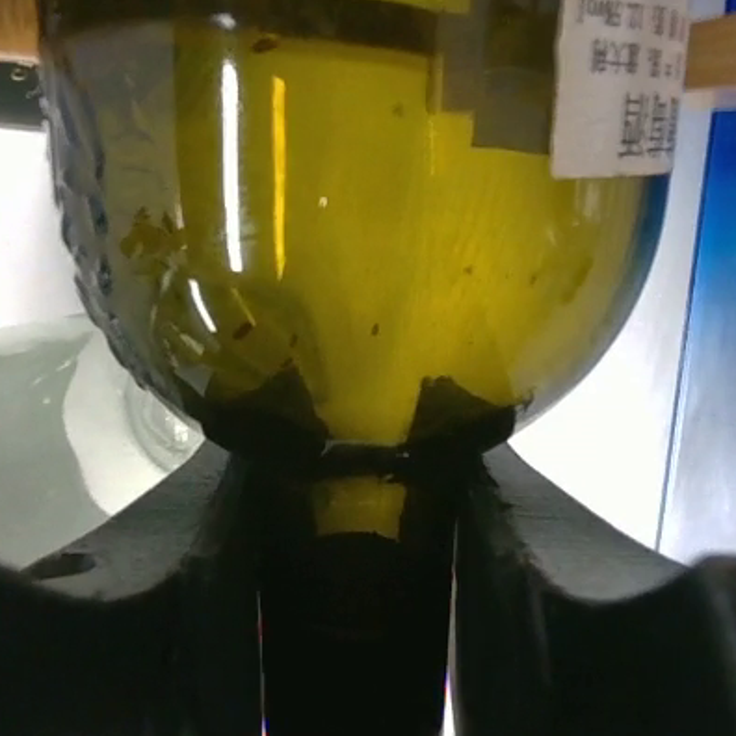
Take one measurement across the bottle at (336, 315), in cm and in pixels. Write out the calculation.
Real span ≈ 6.6 cm
Edge pixels: (93, 315), (625, 315)
Apparent span = 625 - 93 = 532 px
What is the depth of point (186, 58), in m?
0.077
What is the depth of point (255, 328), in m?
0.085
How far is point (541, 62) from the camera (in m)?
0.080
